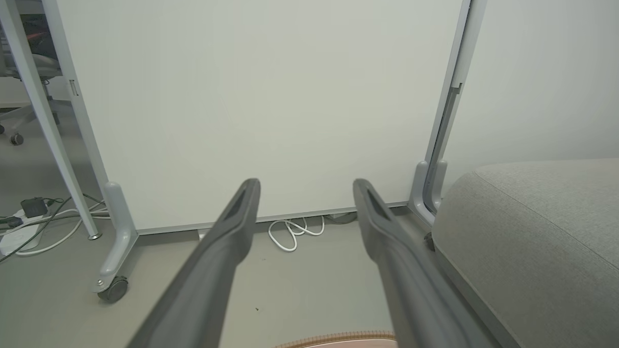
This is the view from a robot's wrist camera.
viewer distance to pixel <116, 30> ... 0.52 m
camera-to-pixel <384, 11> distance ... 0.60 m
pixel <403, 59> camera depth ... 0.67 m
pixel <269, 327> compared to pixel <276, 205>, nearer ... pixel <269, 327>
pixel <209, 253> depth value ... 0.07 m
